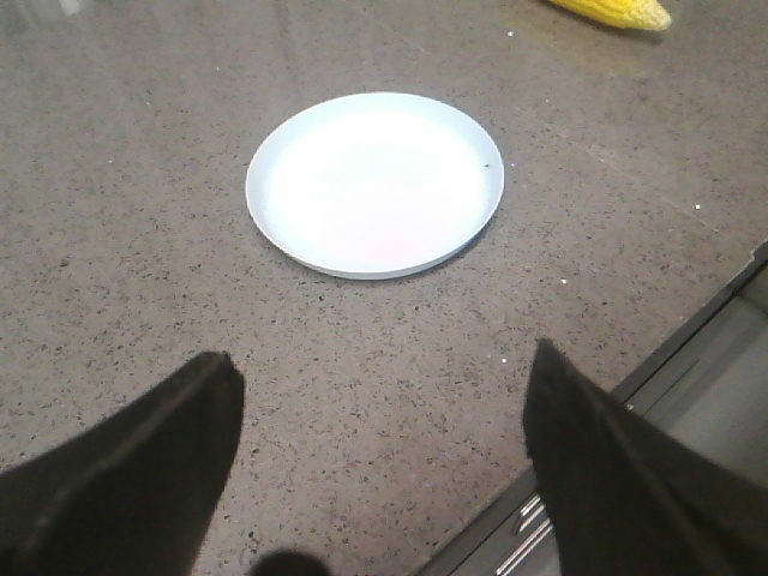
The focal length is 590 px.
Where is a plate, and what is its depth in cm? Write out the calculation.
Pixel: (372, 186)
Edge pixels: (246, 186), (503, 186)
Size in pixels = 503 - 246 = 257 px
Physical size ~ 18.2 cm
Distance from the camera = focal length * physical size / size in pixels = 590 * 18.2 / 257 = 41.8 cm
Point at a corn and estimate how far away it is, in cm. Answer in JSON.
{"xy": [646, 21], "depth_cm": 51.8}
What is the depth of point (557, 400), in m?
0.102
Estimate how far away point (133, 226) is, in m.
0.429
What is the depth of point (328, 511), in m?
0.297
